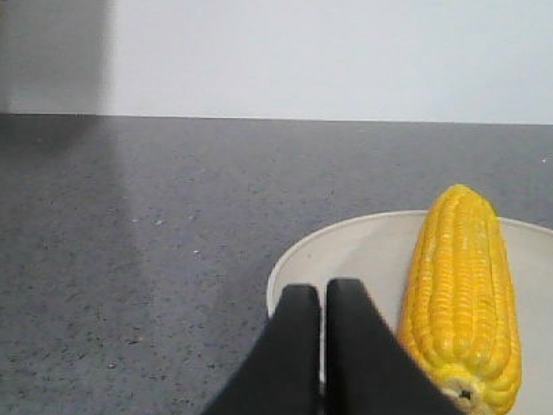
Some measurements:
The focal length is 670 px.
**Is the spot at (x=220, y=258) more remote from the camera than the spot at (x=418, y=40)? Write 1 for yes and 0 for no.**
0

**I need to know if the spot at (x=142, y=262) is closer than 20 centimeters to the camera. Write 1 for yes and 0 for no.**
0

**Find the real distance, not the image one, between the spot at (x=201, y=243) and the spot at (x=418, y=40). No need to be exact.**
Roughly 37 centimeters.

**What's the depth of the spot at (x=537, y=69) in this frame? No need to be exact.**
Roughly 67 centimeters.

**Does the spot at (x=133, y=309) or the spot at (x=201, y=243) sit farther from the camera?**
The spot at (x=201, y=243).

